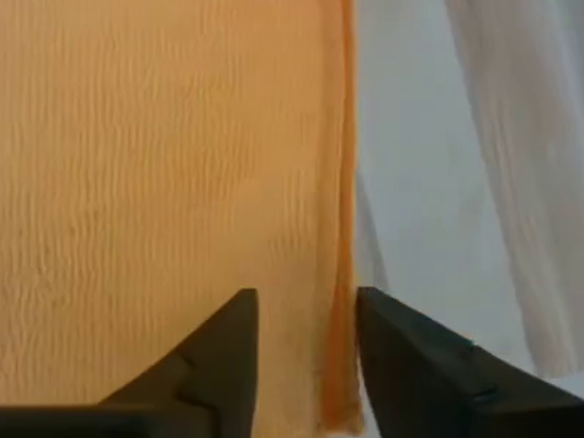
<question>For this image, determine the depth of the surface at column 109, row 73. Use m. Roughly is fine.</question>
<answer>~0.13 m</answer>
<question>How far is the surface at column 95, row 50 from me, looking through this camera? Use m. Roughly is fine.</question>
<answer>~0.13 m</answer>
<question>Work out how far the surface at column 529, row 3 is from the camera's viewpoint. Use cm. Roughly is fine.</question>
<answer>~17 cm</answer>
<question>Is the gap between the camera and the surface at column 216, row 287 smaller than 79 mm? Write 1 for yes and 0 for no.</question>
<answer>0</answer>
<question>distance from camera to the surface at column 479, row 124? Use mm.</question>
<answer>~167 mm</answer>
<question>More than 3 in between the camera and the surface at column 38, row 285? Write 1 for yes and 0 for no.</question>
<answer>1</answer>
